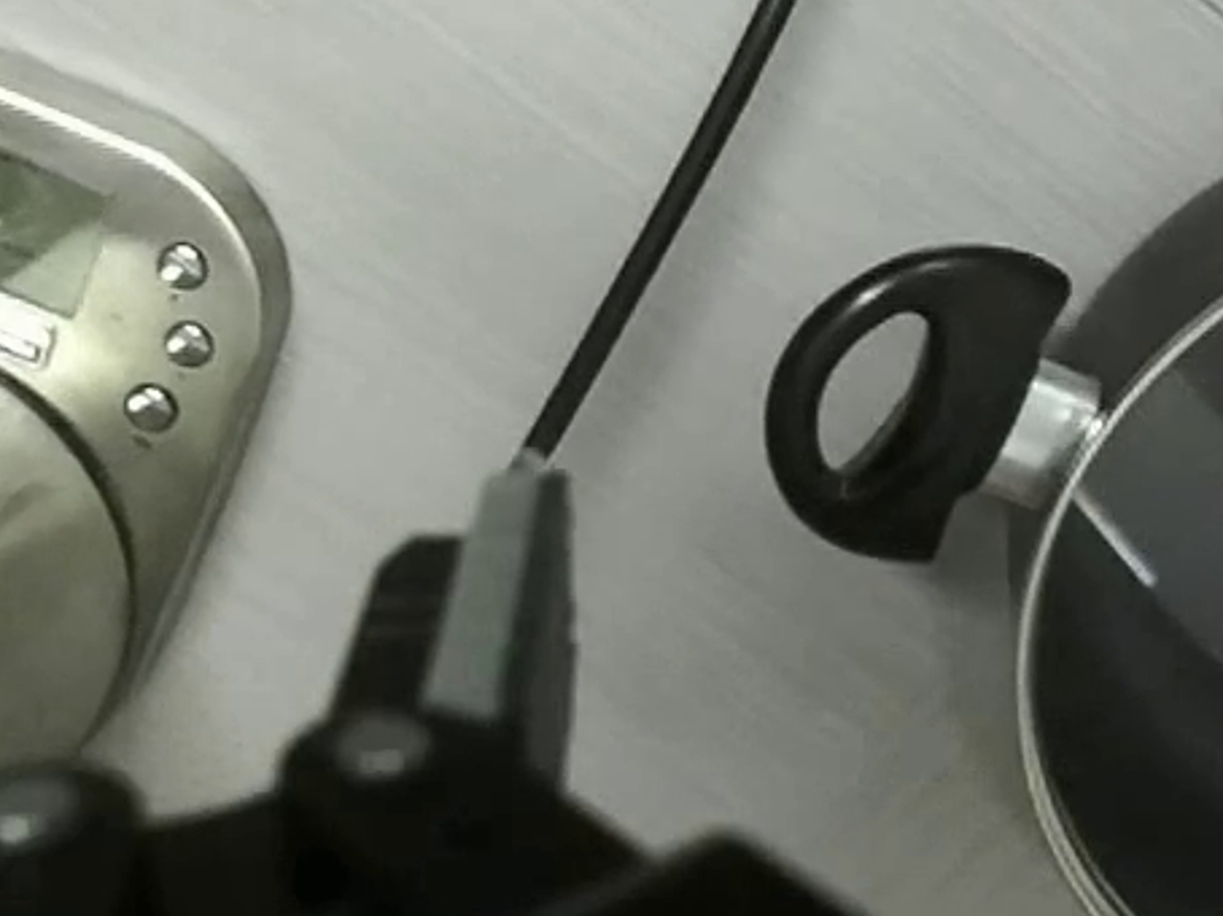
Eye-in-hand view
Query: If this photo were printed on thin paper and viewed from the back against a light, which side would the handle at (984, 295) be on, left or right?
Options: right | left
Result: left
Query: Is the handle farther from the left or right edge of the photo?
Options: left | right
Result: left
